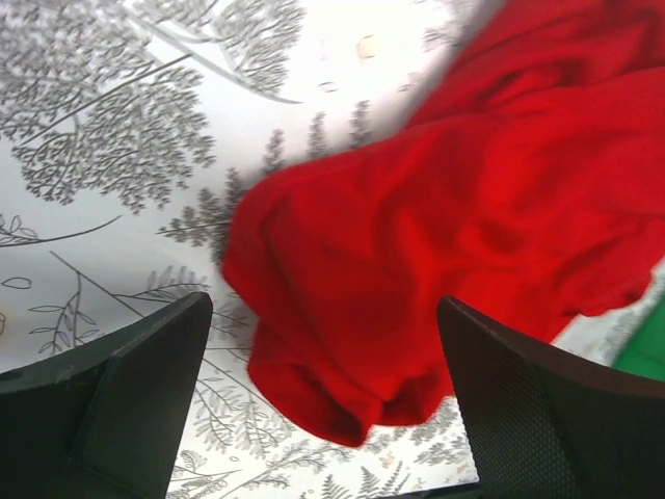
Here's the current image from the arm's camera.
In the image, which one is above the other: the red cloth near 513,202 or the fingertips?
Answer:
The red cloth near 513,202 appears above the fingertips in the image.
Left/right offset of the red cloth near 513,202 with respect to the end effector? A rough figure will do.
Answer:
The side offset from the fingertips to the red cloth near 513,202 works out to 8 cm to the right.
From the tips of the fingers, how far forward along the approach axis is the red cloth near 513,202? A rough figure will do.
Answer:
Measured along the approach axis, the fingertips are short of the red cloth near 513,202 by 4 cm.
